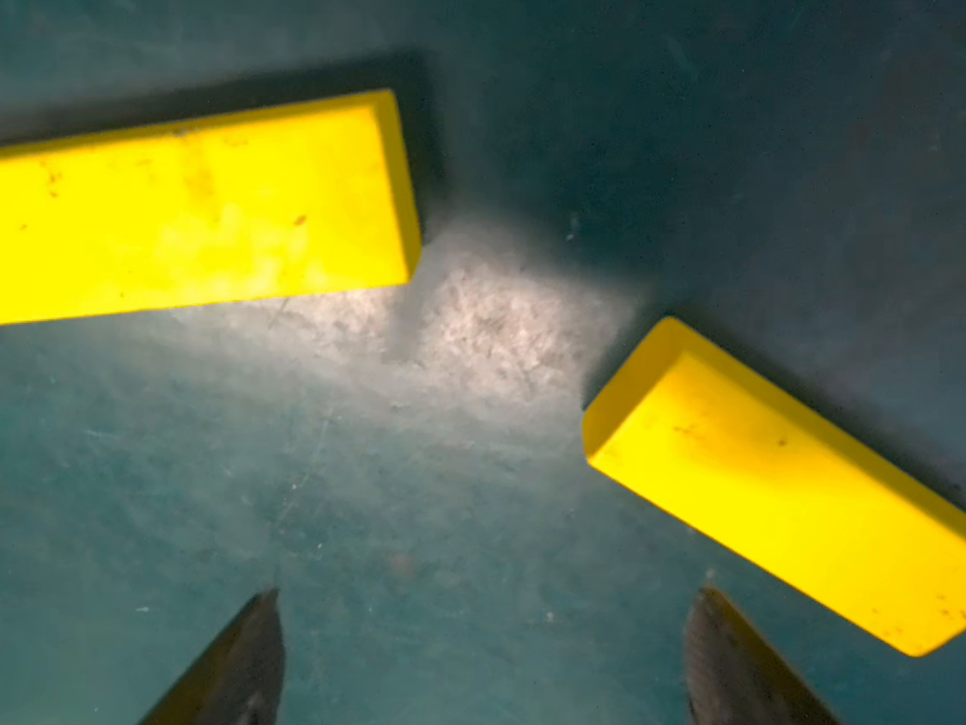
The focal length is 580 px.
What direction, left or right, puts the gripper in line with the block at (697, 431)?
right
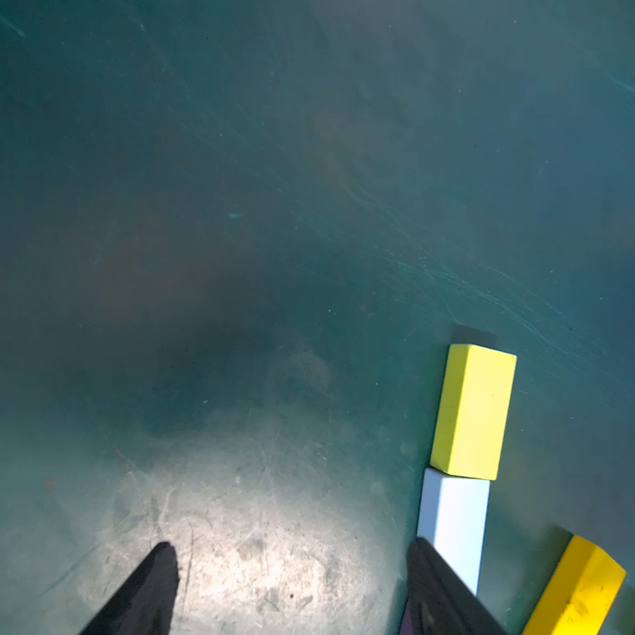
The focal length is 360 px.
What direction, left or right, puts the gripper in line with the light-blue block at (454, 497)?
right
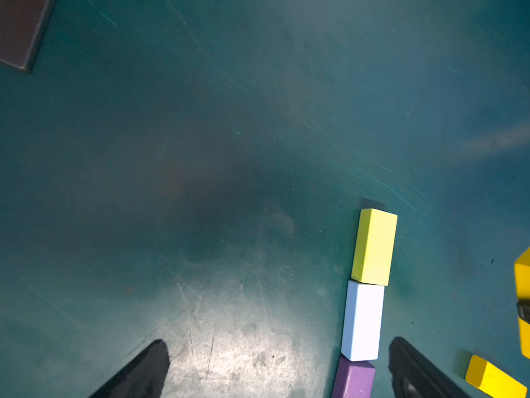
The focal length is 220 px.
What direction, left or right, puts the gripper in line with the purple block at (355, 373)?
right
